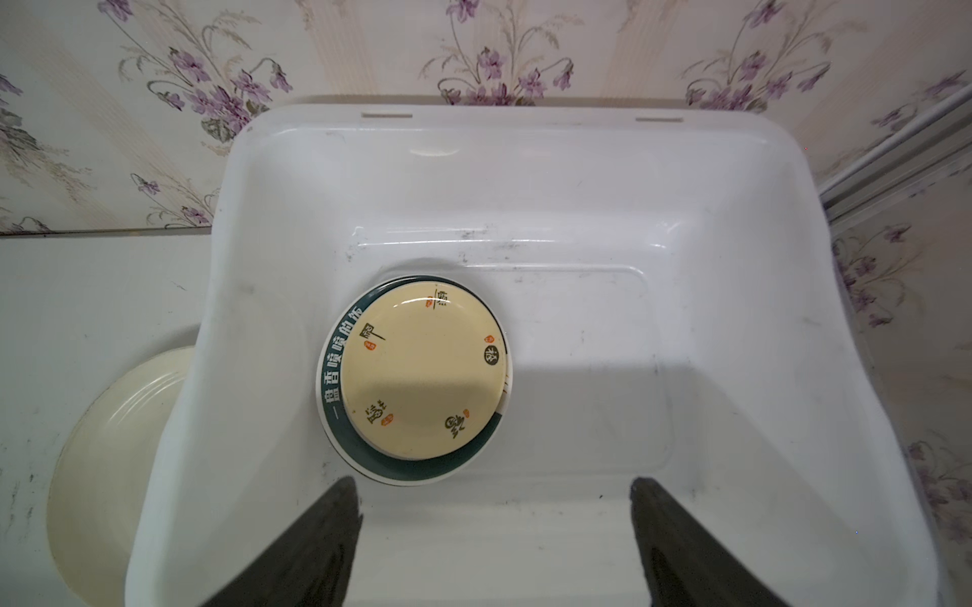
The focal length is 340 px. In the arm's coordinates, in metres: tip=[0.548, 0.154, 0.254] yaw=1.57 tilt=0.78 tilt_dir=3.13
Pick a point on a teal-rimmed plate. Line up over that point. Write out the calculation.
Teal-rimmed plate: pixel (329, 368)
Spot straight below the gripper: (485, 442)
Offset right in the picture ≈ -0.147 m
Offset up in the picture ≈ 0.061 m
Picture right, in the arm's axes = (cos(yaw), sin(yaw)) = (cos(1.57), sin(1.57)) = (0.001, 1.000)
Picture up, in the arm's axes = (-sin(yaw), cos(yaw)) = (-1.000, 0.001)
Move = offset right × picture right + offset up × picture up = -0.147 × (0.001, 1.000) + 0.061 × (-1.000, 0.001) = (-0.061, -0.147) m
Goal = tip + move = (0.548, 0.154) + (-0.061, -0.147) = (0.487, 0.007) m
Distance to move = √((-0.061)² + (-0.147)²) = 0.159 m
Lined up before the move (within 0.02 m)? 0.159 ≥ 0.02, so no
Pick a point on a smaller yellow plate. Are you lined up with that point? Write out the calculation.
Smaller yellow plate: pixel (420, 368)
Spot straight below the gripper: (485, 442)
Offset right in the picture ≈ -0.062 m
Offset up in the picture ≈ 0.062 m
Picture right, in the arm's axes = (cos(yaw), sin(yaw)) = (cos(1.57), sin(1.57)) = (0.001, 1.000)
Picture up, in the arm's axes = (-sin(yaw), cos(yaw)) = (-1.000, 0.001)
Move = offset right × picture right + offset up × picture up = -0.062 × (0.001, 1.000) + 0.062 × (-1.000, 0.001) = (-0.062, -0.062) m
Goal = tip + move = (0.548, 0.154) + (-0.062, -0.062) = (0.486, 0.092) m
Distance to move = √((-0.062)² + (-0.062)²) = 0.088 m
Lined up (within 0.02 m)? 0.088 ≥ 0.02, so no
